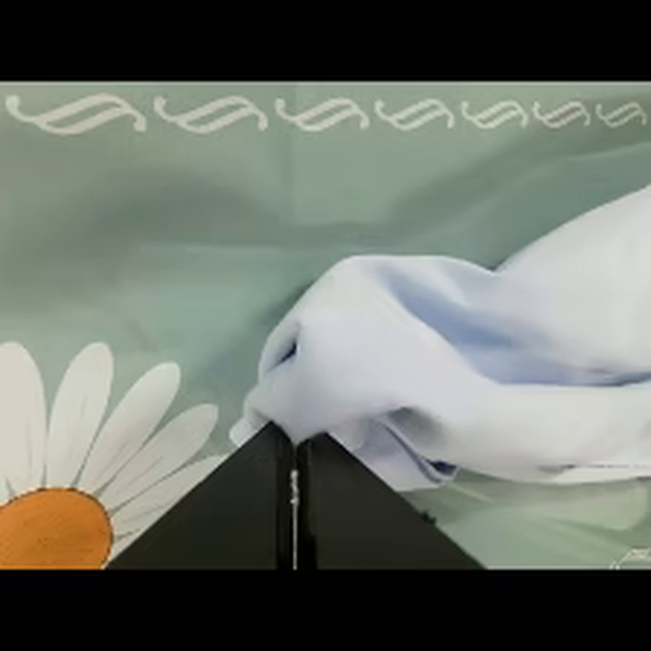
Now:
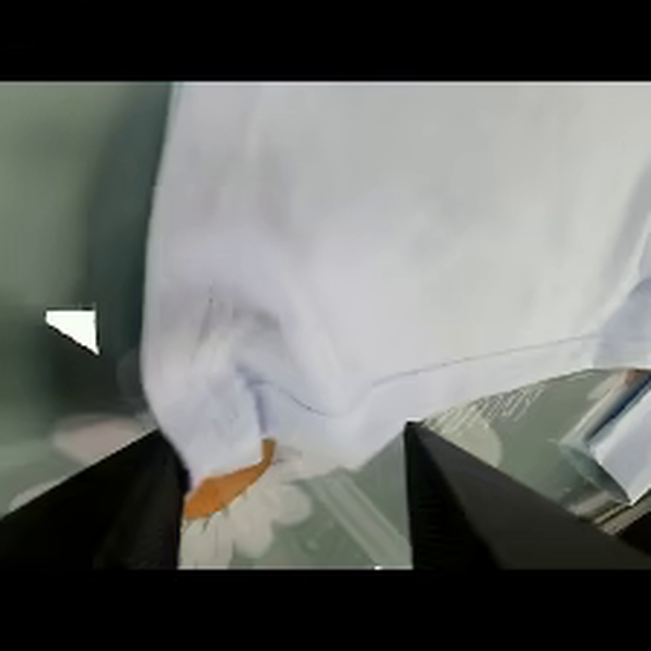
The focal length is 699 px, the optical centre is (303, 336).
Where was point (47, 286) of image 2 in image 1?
out of view
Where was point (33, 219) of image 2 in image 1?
out of view
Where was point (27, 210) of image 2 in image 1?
out of view
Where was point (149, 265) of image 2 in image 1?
out of view
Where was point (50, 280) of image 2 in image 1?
out of view
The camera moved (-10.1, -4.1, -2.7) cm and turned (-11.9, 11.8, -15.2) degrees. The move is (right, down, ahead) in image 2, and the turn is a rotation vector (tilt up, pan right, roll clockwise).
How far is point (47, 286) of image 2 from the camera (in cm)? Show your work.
Match in image 1: out of view, so can't triangulate
Estimated depth ≈ 13.1 cm
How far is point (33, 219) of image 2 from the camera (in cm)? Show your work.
Match in image 1: out of view, so can't triangulate
Estimated depth ≈ 12.1 cm
